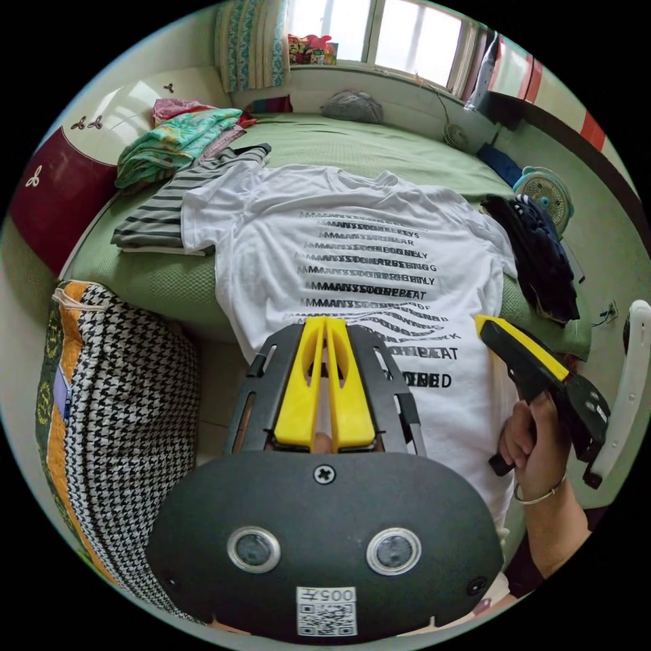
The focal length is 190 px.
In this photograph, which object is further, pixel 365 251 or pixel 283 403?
pixel 365 251

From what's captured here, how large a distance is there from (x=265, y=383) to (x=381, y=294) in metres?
0.221

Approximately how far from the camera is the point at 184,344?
1.562 ft

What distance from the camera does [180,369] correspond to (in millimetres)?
443

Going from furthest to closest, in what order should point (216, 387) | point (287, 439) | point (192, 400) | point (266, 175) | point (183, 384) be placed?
point (216, 387) → point (192, 400) → point (183, 384) → point (266, 175) → point (287, 439)

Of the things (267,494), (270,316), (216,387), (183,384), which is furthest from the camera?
(216,387)

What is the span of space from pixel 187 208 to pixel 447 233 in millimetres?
503

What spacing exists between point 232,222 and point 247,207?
0.042m

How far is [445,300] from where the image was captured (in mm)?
256

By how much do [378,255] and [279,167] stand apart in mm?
356

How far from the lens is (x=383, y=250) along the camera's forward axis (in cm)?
27.3

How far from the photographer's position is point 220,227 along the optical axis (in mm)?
260

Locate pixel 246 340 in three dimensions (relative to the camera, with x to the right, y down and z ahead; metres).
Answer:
(-0.118, 0.013, 0.257)

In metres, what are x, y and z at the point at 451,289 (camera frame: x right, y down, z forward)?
(0.195, -0.065, 0.261)

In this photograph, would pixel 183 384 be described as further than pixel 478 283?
Yes

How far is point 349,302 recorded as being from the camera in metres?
0.258

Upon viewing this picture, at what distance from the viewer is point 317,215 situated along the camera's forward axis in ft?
0.967

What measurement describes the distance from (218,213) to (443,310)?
40.3 cm

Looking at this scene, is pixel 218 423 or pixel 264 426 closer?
pixel 264 426

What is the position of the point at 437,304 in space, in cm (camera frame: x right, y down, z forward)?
(16.2, -4.0, 25.4)

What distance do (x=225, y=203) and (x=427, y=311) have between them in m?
0.386

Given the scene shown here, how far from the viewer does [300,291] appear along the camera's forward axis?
0.257m

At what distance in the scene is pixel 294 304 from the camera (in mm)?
255
